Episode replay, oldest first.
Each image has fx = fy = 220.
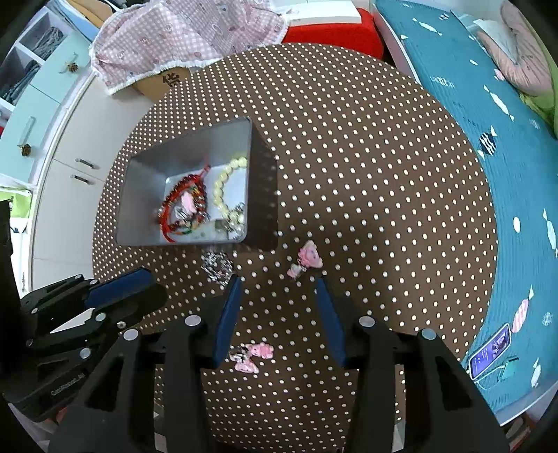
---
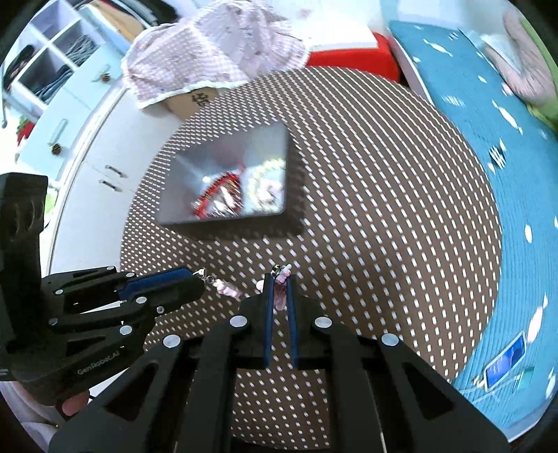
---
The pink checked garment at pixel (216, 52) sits 57.5 cm from the camera.
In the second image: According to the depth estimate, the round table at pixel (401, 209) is 18.7 cm from the camera.
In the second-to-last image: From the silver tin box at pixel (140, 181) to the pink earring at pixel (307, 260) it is 18.9 cm.
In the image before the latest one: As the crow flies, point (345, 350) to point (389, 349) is 1.6 cm.
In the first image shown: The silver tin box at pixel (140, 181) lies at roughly 19.4 cm from the camera.
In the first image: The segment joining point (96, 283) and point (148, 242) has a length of 9.9 cm.
